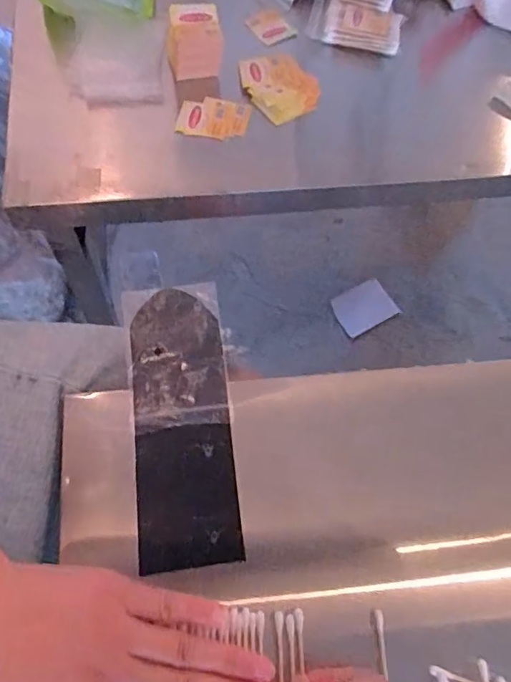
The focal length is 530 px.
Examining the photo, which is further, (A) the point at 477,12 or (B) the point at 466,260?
(B) the point at 466,260

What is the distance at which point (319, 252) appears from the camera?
40.26 inches

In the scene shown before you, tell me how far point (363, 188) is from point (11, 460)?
34.7cm

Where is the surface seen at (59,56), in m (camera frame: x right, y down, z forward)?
(-0.183, -0.266, 0.498)

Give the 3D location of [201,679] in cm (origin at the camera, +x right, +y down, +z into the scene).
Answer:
(-2.8, 17.4, 27.5)

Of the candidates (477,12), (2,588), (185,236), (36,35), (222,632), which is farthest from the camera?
(185,236)

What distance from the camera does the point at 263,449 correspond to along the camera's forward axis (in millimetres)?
344

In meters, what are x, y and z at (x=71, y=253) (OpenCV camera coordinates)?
(-0.173, -0.082, 0.504)

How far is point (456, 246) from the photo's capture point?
3.397ft

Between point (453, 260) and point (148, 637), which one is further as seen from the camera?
point (453, 260)

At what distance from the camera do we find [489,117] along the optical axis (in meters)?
0.56

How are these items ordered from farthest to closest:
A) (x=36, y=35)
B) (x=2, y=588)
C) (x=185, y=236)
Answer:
1. (x=185, y=236)
2. (x=36, y=35)
3. (x=2, y=588)

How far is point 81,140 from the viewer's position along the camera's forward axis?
1.476ft

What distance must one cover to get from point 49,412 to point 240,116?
1.017ft

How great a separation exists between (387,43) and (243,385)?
1.270 feet

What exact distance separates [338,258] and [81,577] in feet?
2.70

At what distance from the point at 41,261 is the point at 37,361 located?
53.1 centimetres

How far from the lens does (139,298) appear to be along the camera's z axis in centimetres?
37.5

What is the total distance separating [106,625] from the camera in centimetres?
27.1

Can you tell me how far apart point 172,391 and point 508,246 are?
0.94 metres

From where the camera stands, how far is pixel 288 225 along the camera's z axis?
1.04 meters

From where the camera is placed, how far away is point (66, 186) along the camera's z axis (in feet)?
1.40
